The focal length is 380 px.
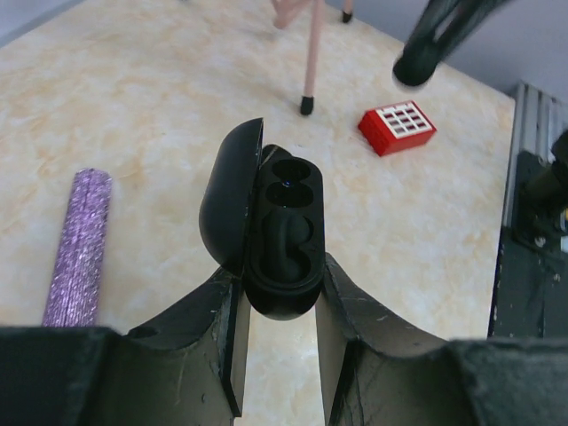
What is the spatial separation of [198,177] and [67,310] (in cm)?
20.7

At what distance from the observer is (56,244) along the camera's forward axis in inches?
14.89

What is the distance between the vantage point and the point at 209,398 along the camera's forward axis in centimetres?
6.7

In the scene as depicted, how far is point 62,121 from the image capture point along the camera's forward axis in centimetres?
45.7

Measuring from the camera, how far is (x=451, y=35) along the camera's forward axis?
5.89 inches

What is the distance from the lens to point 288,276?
108 mm

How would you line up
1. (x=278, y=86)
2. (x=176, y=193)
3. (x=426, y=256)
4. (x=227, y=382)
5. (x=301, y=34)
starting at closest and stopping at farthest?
(x=227, y=382), (x=176, y=193), (x=426, y=256), (x=278, y=86), (x=301, y=34)

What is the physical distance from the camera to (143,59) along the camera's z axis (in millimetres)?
544

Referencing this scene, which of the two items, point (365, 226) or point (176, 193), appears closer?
point (176, 193)

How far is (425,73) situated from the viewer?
0.512 ft

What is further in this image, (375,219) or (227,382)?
(375,219)

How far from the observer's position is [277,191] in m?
0.131

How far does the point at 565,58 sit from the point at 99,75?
0.803m

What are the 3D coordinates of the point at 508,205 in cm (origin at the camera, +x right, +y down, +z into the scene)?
(33.5, -1.1, 56.9)

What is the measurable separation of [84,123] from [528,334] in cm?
59.3

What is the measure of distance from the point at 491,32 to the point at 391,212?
47.6 centimetres

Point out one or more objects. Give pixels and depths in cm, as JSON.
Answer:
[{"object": "black charging case", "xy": [285, 222], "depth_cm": 11.6}]

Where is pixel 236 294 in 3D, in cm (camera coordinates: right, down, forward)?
(-1.3, 2.2, 10.3)
